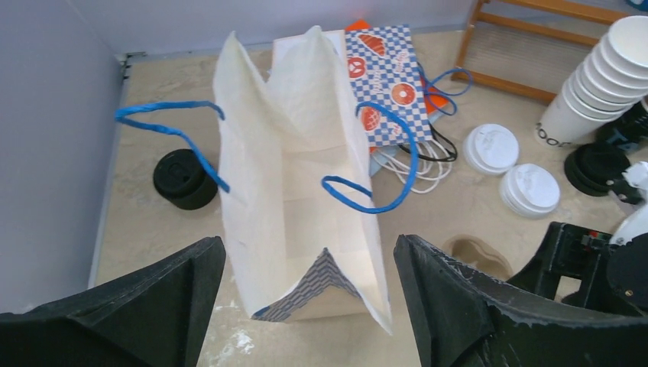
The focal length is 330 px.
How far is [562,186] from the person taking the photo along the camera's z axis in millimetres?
551

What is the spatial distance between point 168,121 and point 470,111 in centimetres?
57.1

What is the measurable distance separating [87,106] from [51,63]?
0.09 meters

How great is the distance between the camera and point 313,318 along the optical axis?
481 millimetres

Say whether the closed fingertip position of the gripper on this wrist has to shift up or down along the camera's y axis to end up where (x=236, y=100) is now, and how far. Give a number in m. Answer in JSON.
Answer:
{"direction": "up", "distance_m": 0.105}

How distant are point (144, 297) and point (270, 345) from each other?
0.43 m

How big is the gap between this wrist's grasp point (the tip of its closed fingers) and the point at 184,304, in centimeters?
5.9

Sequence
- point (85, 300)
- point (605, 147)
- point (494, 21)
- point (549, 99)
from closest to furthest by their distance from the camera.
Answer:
point (85, 300) < point (605, 147) < point (549, 99) < point (494, 21)

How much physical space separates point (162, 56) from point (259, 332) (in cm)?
59.9

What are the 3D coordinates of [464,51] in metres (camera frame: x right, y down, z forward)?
(0.260, -0.260, 0.627)

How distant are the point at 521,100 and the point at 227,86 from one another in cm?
56.2

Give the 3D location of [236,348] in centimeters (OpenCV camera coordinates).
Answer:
(-13.2, 23.1, 46.8)

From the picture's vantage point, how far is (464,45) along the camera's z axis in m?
0.63

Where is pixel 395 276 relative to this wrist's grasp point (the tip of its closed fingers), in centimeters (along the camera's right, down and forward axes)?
(10.9, 11.2, 35.3)

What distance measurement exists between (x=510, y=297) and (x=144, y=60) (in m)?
0.81

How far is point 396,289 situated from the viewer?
49.4 cm

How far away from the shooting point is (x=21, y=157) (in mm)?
455

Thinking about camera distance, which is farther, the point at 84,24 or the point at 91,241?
the point at 84,24

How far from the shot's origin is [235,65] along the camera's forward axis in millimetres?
314

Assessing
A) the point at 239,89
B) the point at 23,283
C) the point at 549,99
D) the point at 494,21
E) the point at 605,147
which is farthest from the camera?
the point at 494,21

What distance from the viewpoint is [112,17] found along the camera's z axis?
62.3 cm

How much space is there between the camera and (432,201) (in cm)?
54.7

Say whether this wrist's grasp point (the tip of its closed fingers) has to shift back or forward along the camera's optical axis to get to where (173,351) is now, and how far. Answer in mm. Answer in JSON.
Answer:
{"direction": "back", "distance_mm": 49}

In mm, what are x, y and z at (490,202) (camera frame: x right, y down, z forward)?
(268, 27, 543)

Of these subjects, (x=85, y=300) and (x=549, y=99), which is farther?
(x=549, y=99)

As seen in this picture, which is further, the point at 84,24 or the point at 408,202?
the point at 84,24

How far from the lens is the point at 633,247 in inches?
8.89
